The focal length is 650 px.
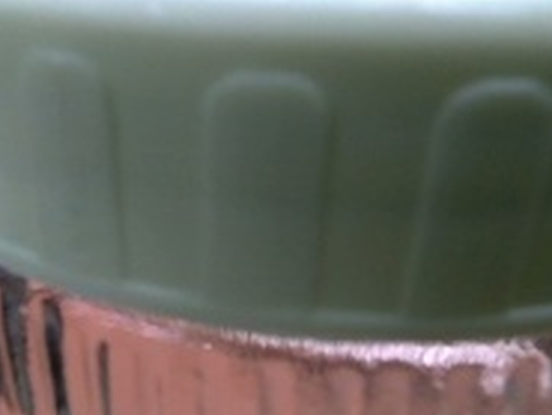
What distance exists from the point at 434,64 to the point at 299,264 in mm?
16

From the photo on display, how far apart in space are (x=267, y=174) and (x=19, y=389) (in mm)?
32

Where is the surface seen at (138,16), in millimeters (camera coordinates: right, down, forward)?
(-8, -11, 38)

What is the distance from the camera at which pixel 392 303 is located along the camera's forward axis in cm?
4.6

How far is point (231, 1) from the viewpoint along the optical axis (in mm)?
37

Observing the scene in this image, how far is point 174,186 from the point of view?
0.141 feet

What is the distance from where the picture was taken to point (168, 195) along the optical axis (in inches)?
1.70

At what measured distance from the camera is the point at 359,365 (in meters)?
0.049

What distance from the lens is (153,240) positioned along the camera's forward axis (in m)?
0.045

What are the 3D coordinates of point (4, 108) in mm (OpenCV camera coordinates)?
(-19, -7, 43)

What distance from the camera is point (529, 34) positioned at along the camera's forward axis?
38 millimetres

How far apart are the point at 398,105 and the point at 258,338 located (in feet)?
0.065

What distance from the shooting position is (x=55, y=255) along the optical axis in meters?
0.048

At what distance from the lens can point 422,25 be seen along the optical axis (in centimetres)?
3.8

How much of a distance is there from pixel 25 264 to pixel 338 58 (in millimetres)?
29

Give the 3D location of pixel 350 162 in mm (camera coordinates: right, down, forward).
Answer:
(5, -3, 41)
